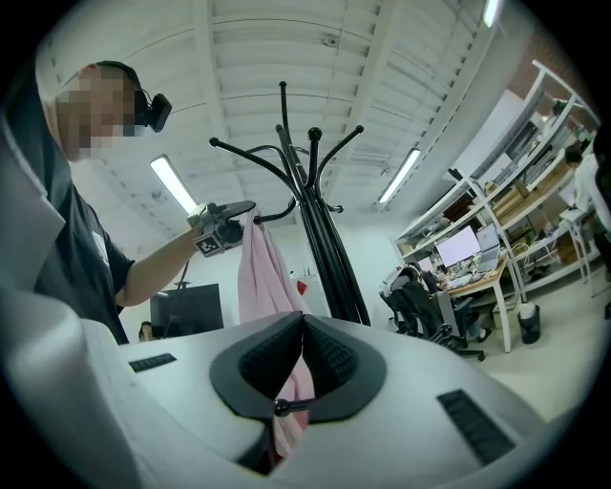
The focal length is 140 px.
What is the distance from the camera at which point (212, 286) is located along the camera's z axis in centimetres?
180.0

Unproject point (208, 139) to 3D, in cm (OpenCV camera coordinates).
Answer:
(-102.5, -112.9, 120.2)

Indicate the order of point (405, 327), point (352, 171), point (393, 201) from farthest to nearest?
point (393, 201) → point (352, 171) → point (405, 327)

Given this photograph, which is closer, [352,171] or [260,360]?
[260,360]

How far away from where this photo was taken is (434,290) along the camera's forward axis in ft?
3.155

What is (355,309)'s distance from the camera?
0.187m

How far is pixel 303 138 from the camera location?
151.7 centimetres

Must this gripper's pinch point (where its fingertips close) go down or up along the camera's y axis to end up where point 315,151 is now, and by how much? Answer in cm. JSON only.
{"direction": "up", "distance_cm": 18.8}

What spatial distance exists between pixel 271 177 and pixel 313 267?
150.8 cm

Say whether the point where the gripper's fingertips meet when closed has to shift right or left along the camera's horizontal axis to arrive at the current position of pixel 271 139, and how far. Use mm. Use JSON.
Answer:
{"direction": "left", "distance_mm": 356}

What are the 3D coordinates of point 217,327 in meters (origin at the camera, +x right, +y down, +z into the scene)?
(-1.120, 1.086, 1.574)

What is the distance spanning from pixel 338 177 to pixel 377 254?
5.496ft

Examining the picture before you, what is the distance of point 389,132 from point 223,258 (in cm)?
333.6

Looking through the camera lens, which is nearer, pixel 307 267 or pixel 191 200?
pixel 191 200

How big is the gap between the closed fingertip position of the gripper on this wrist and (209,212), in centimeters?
34.0

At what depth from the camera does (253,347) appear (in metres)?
0.068

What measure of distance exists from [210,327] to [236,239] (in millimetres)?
1937

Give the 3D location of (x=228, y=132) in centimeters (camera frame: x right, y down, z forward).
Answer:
(-79.0, -118.6, 120.9)

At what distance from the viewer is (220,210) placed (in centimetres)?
34.1

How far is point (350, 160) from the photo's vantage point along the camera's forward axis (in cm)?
200.1

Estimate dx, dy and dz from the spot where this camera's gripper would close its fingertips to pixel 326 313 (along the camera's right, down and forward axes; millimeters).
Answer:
(302, 811, 1569)

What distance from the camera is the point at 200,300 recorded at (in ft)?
5.524

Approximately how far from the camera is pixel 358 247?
264.2cm

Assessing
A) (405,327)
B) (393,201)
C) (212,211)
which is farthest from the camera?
(393,201)

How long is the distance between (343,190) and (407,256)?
1865 millimetres

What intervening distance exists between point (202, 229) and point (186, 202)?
160.2 cm

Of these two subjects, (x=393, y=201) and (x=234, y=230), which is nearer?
(x=234, y=230)
